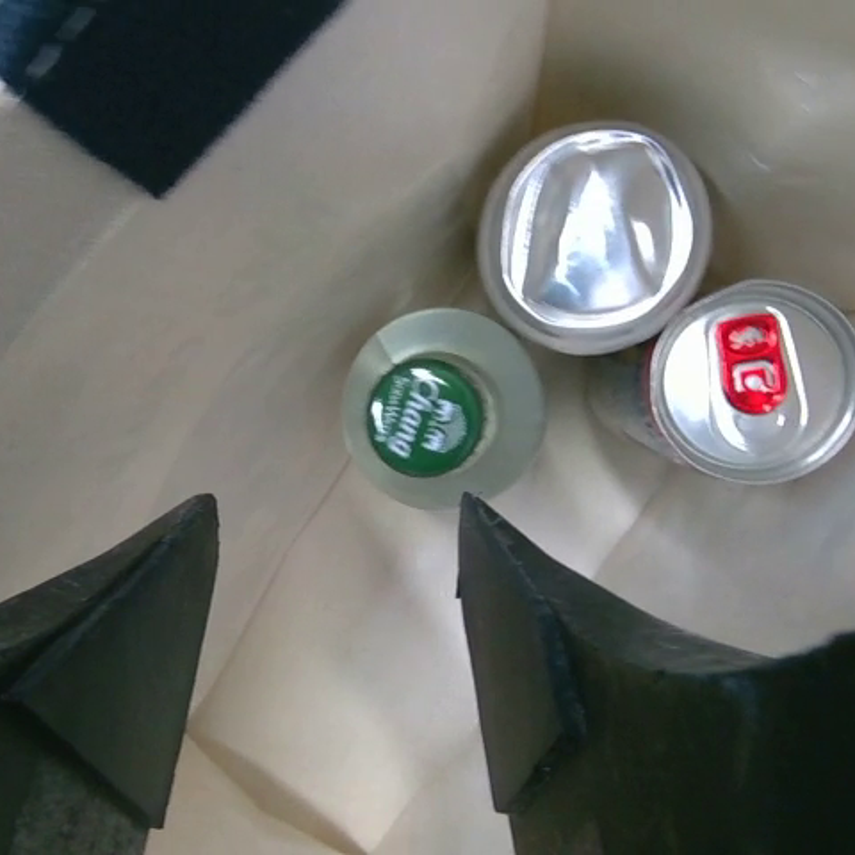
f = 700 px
- If a hook dragged the red pull-tab at x=756, y=378 horizontally until it lined up with the picture's centre, would it move right or left?
- left
- If the arm slides the small bottle at x=442, y=401 to the left in the image, does that move it away from or toward the red pull-tab at x=756, y=378?
- away from
- From the camera's view, the space between the silver-topped can at x=597, y=232 and the small bottle at x=442, y=401 lies on which side of the silver-topped can at x=597, y=232, left or right?
- left
- If this photo were mirrored horizontally, on which side of the silver-topped can at x=597, y=232 would the gripper appear, right or left?
- right
